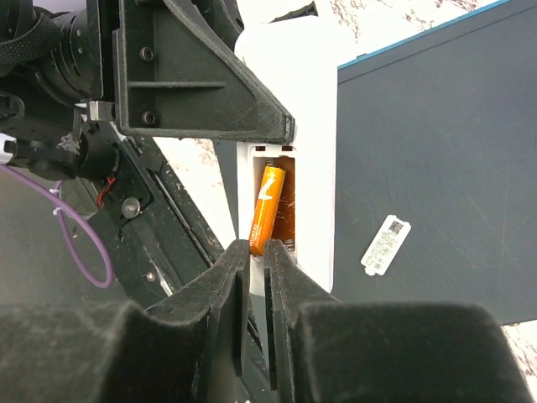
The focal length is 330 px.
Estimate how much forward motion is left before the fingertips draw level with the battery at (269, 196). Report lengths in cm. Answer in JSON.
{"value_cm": 1.7}

